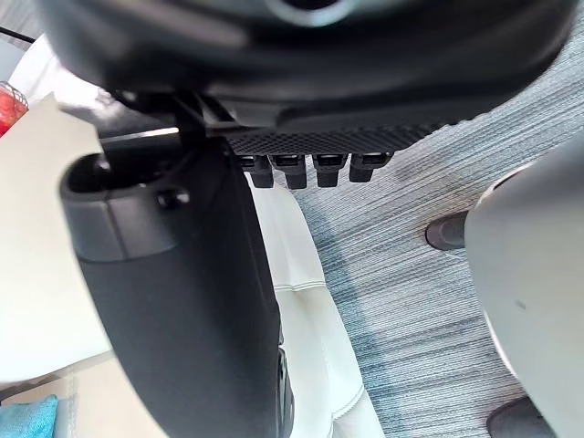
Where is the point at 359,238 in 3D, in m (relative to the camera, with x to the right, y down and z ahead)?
(0.137, 0.035, 0.623)

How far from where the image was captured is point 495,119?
0.525 metres

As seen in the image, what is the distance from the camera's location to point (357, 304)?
62.1 cm

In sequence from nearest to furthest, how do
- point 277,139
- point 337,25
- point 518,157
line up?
point 337,25, point 277,139, point 518,157

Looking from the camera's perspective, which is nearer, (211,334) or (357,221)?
(211,334)

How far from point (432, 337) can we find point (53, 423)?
64.7 cm

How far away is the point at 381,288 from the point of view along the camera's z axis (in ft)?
1.972

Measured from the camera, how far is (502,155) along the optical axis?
1.689 feet

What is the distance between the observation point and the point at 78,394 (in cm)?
36.1

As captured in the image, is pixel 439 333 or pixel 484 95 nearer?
pixel 484 95

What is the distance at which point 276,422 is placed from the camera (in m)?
0.069

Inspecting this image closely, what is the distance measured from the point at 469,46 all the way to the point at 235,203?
0.151 ft

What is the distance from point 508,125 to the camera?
51.4 cm

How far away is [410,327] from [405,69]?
24.55 inches

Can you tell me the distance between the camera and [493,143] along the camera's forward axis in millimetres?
522

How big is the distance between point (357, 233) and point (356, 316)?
0.187m

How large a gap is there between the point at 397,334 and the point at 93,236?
63.8 centimetres

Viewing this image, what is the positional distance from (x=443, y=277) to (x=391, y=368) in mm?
221

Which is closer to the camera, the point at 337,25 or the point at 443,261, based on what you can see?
the point at 337,25

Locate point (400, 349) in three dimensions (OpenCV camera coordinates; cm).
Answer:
(21.4, 26.5, 58.1)

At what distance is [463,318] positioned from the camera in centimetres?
53.8

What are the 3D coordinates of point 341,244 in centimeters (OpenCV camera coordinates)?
(10.1, 4.8, 63.9)

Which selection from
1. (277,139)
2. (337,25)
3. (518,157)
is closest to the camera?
(337,25)
